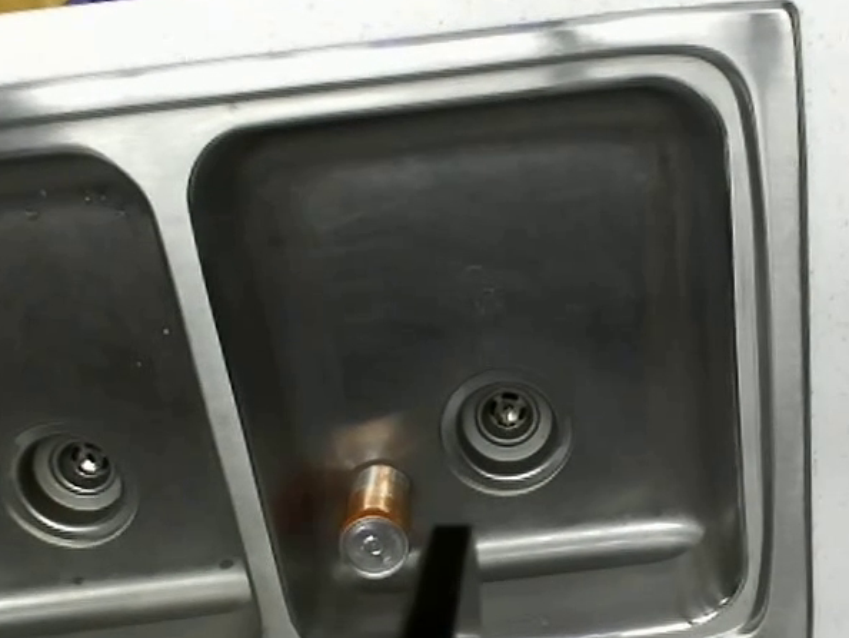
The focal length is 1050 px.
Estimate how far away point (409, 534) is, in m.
0.910
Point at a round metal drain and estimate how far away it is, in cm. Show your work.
Location: (72, 501)
Opposite edges: (10, 477), (136, 502)
Apparent size = √((136 − 10)² + (502 − 477)²) = 128 px
Physical size ≈ 11.2 cm
Depth = focal length × physical size / apparent size = 1050 × 11.2 / 128 = 91.9 cm
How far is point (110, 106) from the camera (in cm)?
64.4
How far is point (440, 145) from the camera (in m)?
0.784
